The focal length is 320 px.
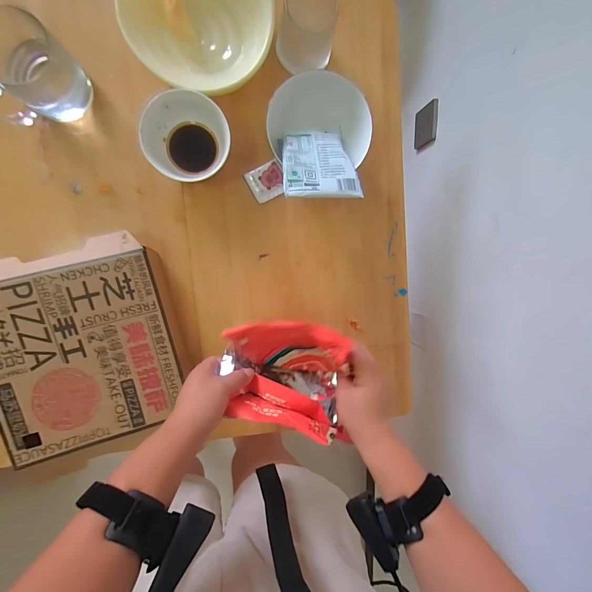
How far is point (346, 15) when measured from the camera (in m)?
0.472

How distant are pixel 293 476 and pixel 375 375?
0.269 meters

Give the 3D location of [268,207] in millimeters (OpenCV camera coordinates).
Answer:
(-41, -136, 497)

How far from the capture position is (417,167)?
2.587ft

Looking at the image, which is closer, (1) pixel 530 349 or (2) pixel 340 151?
(2) pixel 340 151

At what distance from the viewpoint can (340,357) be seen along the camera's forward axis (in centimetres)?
36.1

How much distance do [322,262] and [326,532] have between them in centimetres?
38.7

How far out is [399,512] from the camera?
12.67 inches

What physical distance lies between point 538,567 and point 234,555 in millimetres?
456

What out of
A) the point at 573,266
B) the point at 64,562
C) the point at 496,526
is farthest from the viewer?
the point at 496,526

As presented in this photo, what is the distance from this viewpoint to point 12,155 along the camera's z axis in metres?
0.457

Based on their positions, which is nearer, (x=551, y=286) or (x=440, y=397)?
(x=551, y=286)

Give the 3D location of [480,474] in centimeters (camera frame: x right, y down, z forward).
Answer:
(33.8, 32.8, 59.6)

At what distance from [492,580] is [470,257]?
48.0 cm

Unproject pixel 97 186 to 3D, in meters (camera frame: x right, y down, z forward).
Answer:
(-0.283, -0.155, 0.461)

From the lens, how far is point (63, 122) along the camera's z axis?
1.467 feet

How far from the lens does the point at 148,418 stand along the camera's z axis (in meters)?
0.452

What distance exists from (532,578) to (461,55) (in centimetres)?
90.2

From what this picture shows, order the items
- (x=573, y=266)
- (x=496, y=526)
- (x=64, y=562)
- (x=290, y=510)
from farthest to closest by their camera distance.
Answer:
(x=496, y=526), (x=290, y=510), (x=573, y=266), (x=64, y=562)

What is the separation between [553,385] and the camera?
45.9cm

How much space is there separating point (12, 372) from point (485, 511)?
77.8 centimetres

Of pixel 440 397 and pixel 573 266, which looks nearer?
pixel 573 266

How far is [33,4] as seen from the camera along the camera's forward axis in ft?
1.414
